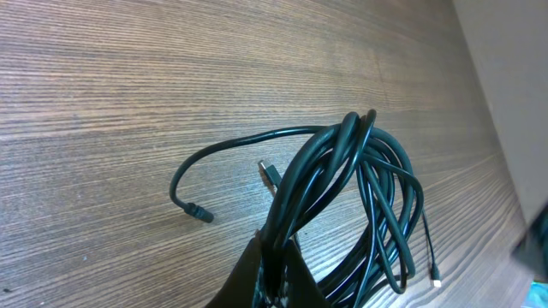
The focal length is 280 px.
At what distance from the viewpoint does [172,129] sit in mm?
204

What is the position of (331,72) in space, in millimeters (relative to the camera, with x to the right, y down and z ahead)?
(69, -100, 335)

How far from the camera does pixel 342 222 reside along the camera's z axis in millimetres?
288

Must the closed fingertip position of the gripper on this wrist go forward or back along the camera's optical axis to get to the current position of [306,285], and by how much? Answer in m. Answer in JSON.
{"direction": "back", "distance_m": 0.032}

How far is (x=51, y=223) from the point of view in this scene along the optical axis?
0.15 metres

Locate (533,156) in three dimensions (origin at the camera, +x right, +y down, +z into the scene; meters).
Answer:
(0.608, 0.005, 0.644)

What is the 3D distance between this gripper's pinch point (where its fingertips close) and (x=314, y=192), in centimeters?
2.5

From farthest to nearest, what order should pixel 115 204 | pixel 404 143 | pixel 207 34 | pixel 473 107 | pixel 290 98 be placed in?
pixel 473 107 → pixel 404 143 → pixel 290 98 → pixel 207 34 → pixel 115 204

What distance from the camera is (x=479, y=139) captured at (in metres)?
0.59

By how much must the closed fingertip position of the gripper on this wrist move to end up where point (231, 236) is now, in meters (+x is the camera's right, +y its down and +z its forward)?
(-0.032, 0.029, 0.118)

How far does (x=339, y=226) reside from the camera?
28.4 cm

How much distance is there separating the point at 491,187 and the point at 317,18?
520 mm

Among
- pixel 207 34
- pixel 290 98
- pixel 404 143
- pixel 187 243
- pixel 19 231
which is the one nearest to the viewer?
pixel 19 231

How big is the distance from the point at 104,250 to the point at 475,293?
0.52 metres

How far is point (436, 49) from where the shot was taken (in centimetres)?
56.1

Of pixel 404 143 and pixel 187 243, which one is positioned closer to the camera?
pixel 187 243

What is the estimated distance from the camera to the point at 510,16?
0.64 m

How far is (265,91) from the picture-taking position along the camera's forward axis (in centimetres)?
26.6

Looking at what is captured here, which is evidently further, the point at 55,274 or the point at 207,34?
the point at 207,34

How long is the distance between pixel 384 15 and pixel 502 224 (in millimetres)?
485

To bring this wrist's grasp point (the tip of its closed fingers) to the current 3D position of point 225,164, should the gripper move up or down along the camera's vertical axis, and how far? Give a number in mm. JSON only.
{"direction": "up", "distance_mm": 26}

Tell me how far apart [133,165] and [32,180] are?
5.1 cm

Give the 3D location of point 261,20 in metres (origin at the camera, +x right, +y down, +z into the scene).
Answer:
(-0.013, -0.137, 0.284)

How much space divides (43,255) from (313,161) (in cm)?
15.5

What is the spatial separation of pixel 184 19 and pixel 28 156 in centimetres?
15.2

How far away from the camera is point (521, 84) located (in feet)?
2.10

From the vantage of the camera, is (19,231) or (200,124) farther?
(200,124)
